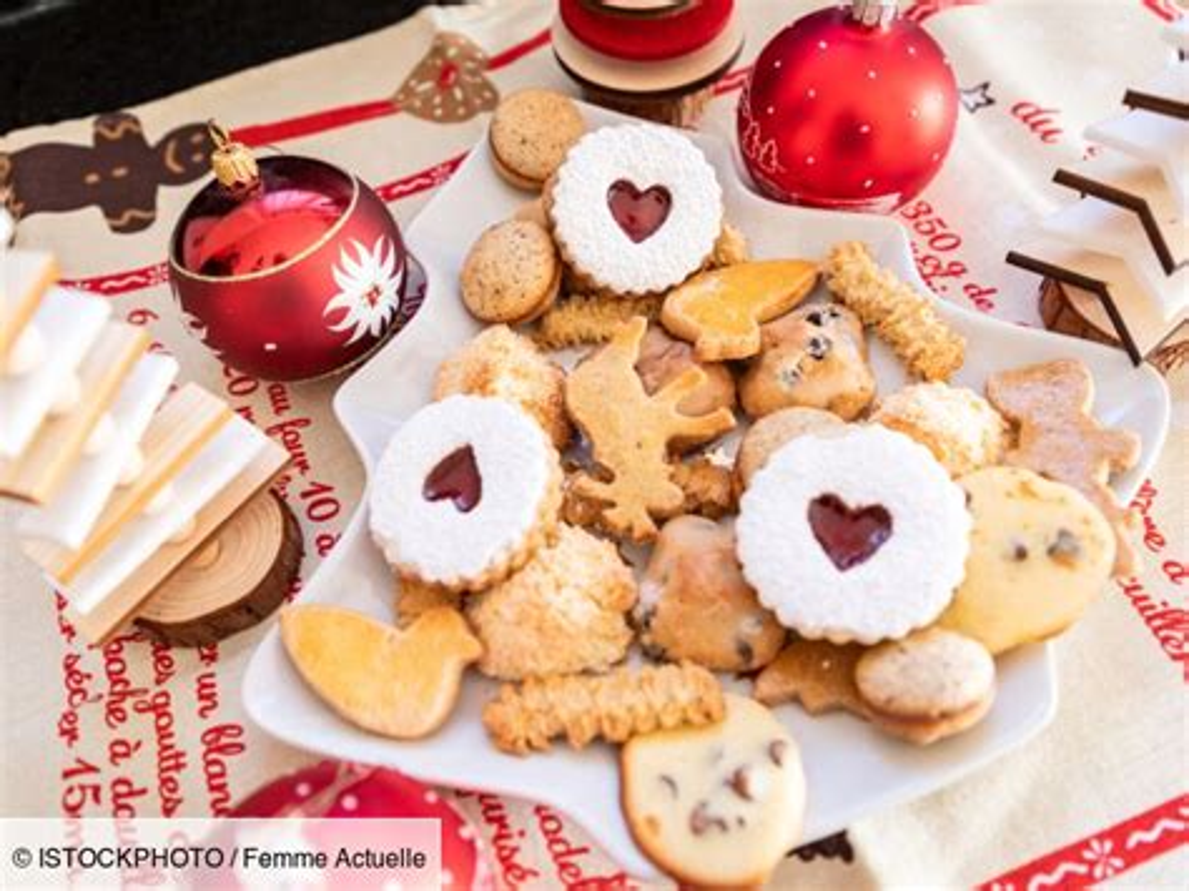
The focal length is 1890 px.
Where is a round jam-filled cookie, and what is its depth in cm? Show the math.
Pixel: (854, 535)
Opposite edges: (736, 528), (967, 540)
Apparent size = sqrt((967 - 736)^2 + (540 - 528)^2) = 231 px
Real size ≈ 5.9 cm
Depth = focal length * real size / apparent size = 1890 * 5.9 / 231 = 48.3 cm
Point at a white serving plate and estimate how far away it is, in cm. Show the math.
Pixel: (590, 771)
Opposite edges: (267, 636), (1147, 470)
Apparent size = sqrt((1147 - 267)^2 + (636 - 470)^2) = 896 px
Real size ≈ 23.3 cm
Depth = focal length * real size / apparent size = 1890 * 23.3 / 896 = 49.1 cm
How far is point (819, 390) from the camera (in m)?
0.530
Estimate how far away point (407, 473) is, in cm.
50.8
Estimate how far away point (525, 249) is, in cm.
55.5
